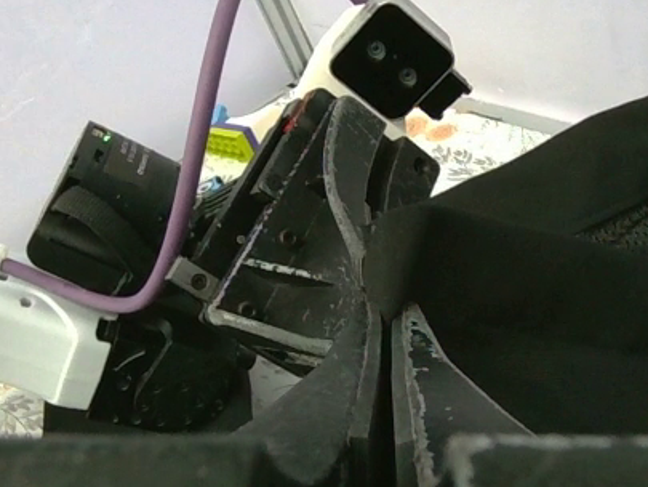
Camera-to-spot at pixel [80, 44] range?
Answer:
795 millimetres
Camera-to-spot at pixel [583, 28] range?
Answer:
477 millimetres
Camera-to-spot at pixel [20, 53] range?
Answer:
771 millimetres
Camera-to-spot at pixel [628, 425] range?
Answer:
169 millimetres
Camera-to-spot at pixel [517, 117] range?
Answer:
580 millimetres
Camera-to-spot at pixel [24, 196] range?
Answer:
822 millimetres
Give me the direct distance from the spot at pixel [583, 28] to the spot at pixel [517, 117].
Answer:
115 millimetres
